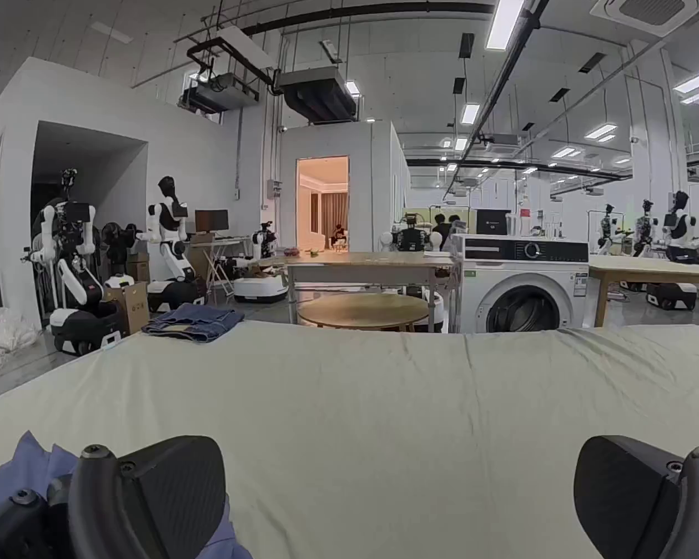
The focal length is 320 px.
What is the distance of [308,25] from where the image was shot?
5.051m

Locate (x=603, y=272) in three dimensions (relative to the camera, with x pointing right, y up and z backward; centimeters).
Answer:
(109.6, 3.4, -107.6)

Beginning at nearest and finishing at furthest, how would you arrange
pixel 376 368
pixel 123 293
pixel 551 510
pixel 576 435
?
1. pixel 551 510
2. pixel 576 435
3. pixel 376 368
4. pixel 123 293

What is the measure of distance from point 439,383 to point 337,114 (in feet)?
20.085

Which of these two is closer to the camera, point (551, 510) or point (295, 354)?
point (551, 510)

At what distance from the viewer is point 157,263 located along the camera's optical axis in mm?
4305

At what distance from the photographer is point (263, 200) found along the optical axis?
19.478ft

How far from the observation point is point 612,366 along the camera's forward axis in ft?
1.739

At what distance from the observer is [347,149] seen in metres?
6.108

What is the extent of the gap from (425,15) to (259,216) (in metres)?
5.172

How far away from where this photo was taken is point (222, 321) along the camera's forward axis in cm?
94.1

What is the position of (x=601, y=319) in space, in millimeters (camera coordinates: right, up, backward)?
(1157, -186, -1143)

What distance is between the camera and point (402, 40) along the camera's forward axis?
5.658m

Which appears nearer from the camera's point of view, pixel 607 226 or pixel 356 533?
pixel 356 533

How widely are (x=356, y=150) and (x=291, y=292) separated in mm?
5117

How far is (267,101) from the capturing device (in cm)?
562.7

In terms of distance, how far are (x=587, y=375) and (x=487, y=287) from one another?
728 millimetres

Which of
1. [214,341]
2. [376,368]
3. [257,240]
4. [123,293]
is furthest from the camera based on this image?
[257,240]

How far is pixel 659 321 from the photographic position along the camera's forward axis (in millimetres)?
2264

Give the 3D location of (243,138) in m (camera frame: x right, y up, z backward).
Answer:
(-2.164, 2.764, -5.717)

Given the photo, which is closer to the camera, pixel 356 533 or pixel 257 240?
pixel 356 533

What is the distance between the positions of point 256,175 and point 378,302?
4.859 m

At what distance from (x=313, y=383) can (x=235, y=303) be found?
3513mm
